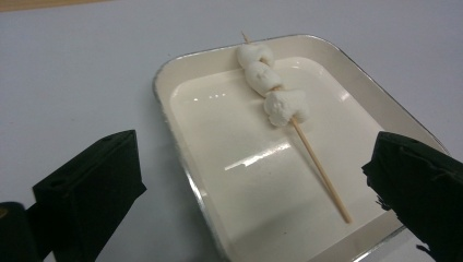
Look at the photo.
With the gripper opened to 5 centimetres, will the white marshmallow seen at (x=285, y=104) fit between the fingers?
Yes
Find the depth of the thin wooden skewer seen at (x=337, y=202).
About 13.4 centimetres
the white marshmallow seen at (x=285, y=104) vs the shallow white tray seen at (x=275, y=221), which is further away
The white marshmallow
